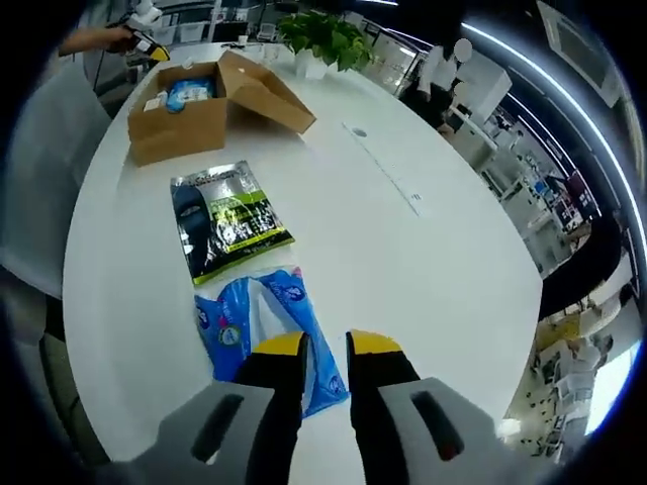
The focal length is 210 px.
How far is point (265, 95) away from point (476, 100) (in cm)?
549.8

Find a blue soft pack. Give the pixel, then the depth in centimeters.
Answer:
[266, 325], 13.5 centimeters

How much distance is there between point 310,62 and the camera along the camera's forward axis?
23.11 inches

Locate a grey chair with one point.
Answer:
(41, 192)

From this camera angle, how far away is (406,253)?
29.7 centimetres

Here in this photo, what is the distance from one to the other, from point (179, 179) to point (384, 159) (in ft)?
1.301

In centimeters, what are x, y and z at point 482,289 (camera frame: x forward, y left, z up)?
(31.8, -30.4, -9.7)

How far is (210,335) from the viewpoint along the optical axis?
134mm

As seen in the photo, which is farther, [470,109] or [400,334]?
[470,109]

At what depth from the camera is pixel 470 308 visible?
0.282 m

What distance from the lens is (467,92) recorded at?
125.48 inches

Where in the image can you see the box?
(180, 119)

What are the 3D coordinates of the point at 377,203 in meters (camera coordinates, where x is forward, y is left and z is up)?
(0.336, -0.087, 0.058)

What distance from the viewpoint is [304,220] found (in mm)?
269

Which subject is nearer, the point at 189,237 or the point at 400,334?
the point at 189,237

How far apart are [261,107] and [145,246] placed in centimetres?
24.5

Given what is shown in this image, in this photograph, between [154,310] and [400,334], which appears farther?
[400,334]

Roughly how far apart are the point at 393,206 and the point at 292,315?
27.0 centimetres

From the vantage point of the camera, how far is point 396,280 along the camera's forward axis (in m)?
0.265

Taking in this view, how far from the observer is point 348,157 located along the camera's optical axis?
1.265 feet
